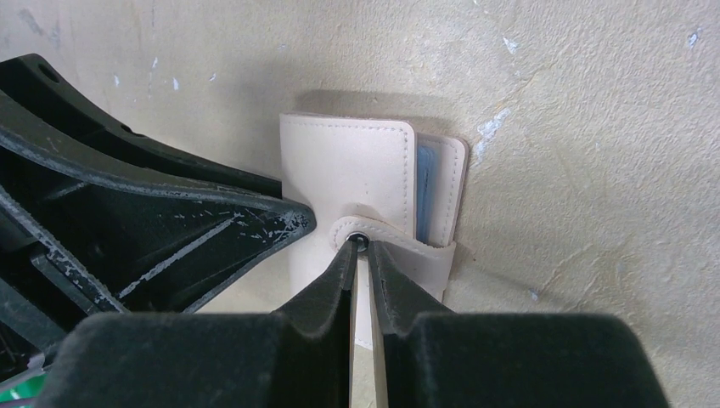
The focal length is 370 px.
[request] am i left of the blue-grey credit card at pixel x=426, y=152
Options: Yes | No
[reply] Yes
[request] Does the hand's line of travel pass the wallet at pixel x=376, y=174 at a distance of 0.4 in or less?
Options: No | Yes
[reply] No
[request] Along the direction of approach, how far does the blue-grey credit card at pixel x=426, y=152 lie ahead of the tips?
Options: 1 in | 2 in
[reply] 1 in
